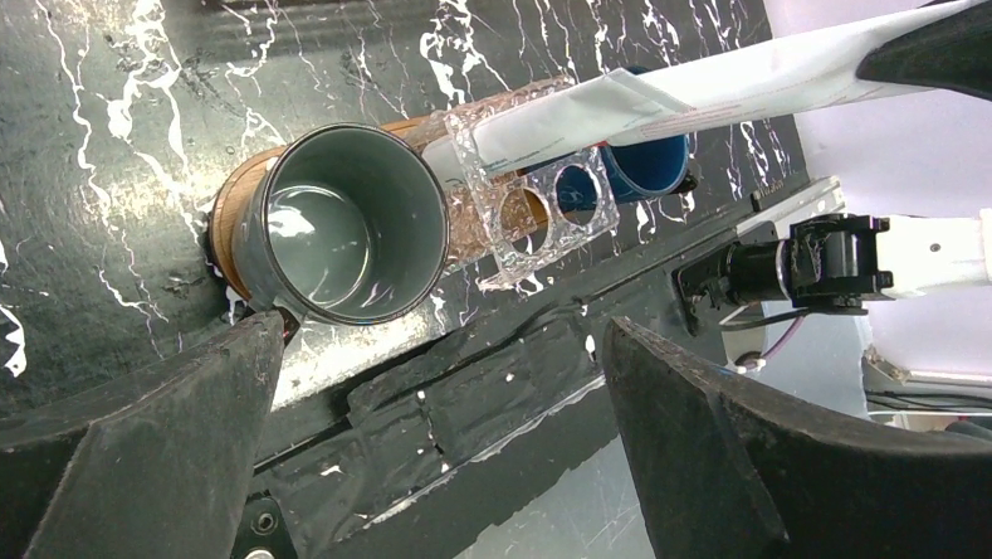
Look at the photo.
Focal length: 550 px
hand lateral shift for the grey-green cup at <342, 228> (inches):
2.3 left
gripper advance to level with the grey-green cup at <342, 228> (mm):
136
